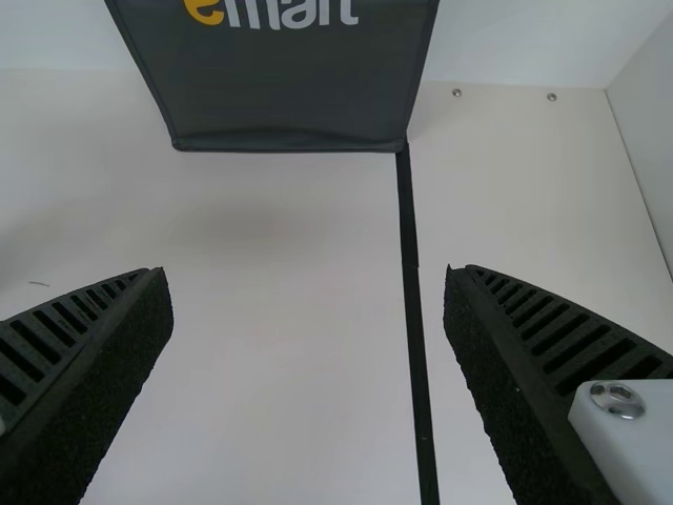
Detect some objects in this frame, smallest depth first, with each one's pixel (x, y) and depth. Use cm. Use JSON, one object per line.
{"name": "dark gray shopping bag", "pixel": [221, 75], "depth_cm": 41.7}
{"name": "black tape strip", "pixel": [417, 365], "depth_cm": 42.7}

